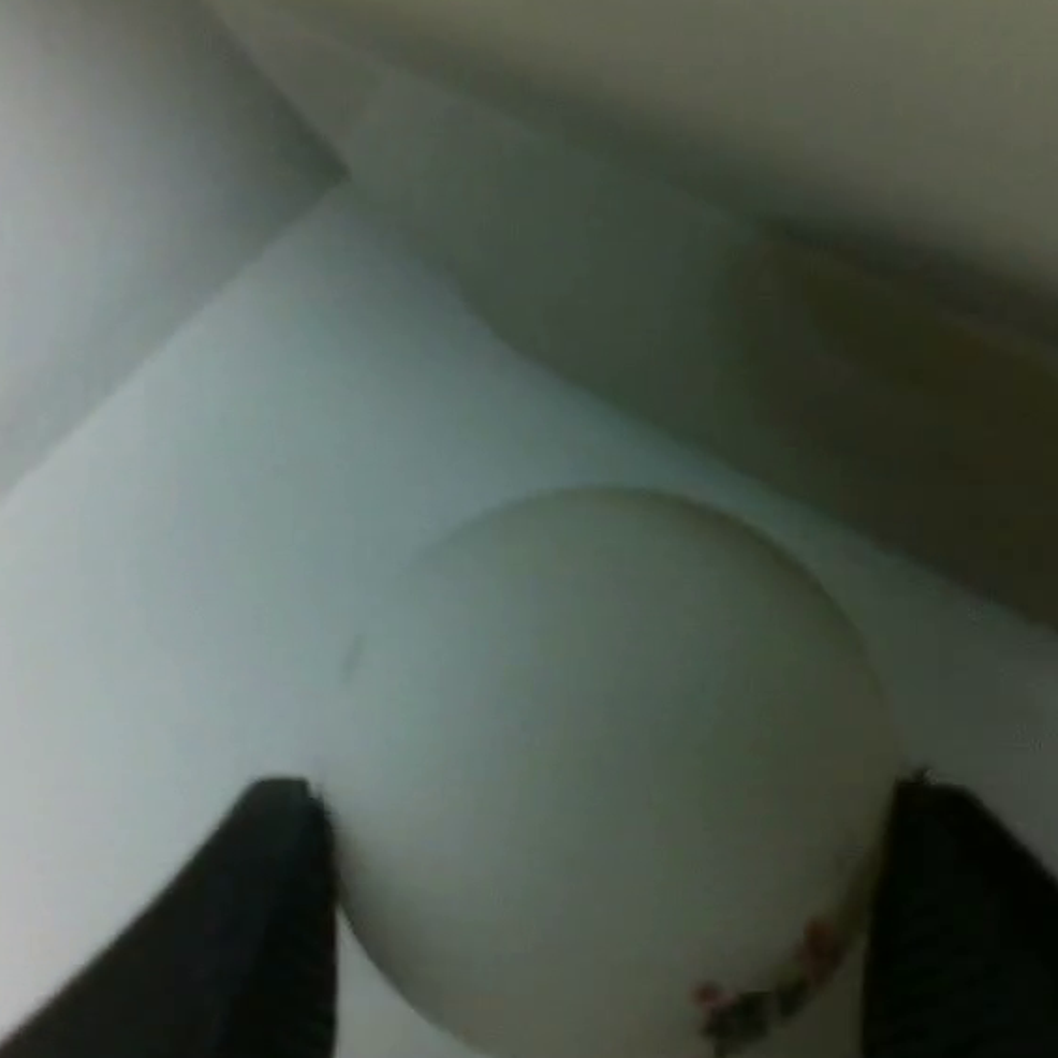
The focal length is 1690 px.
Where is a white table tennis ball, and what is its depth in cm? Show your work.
Position in the image: (609, 776)
Edge pixels: (339, 718), (875, 850)
Size in the image = √((875 − 339)² + (850 − 718)²) = 552 px
Real size ≈ 3.6 cm
Depth = focal length × real size ÷ size in the image = 1690 × 3.6 ÷ 552 = 11.0 cm
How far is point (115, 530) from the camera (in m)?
0.183
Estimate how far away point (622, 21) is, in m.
0.074
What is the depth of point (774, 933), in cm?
10.4
